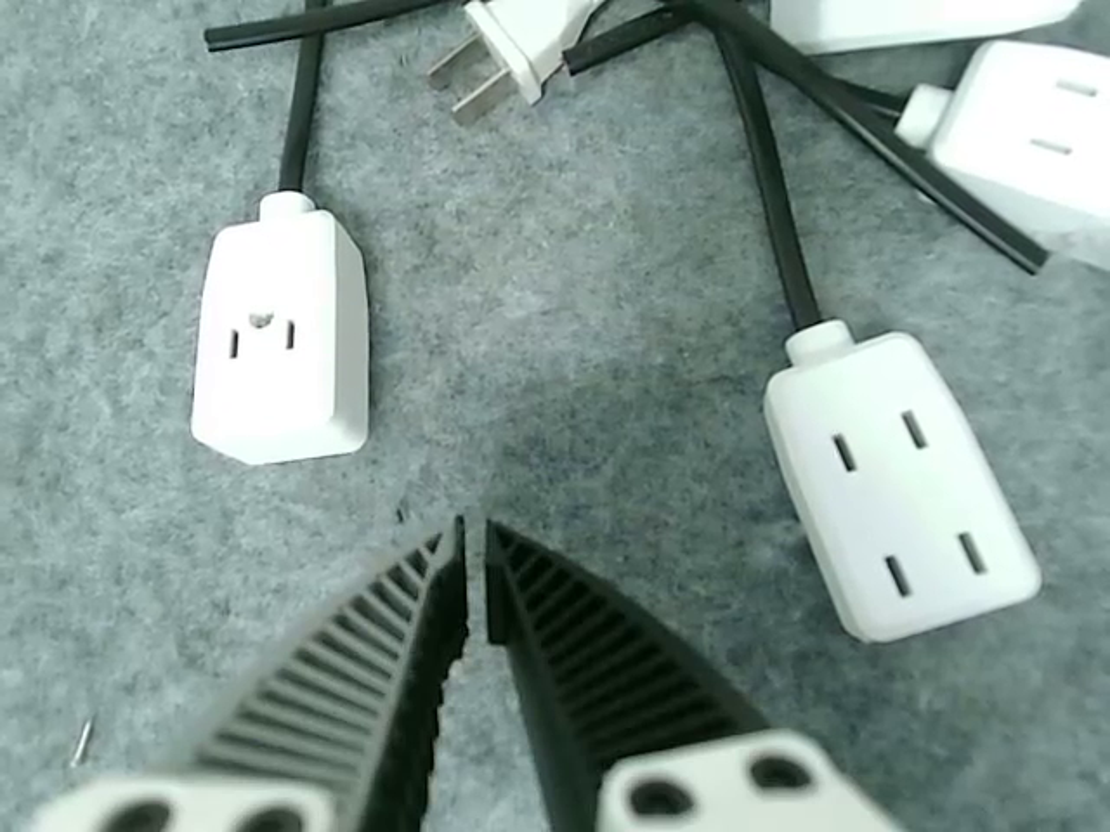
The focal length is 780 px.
the single socket at (280, 338) estimated length = 5.8 centimetres
more remote of the single socket at (280, 338) and the double socket at (894, 477) = The single socket
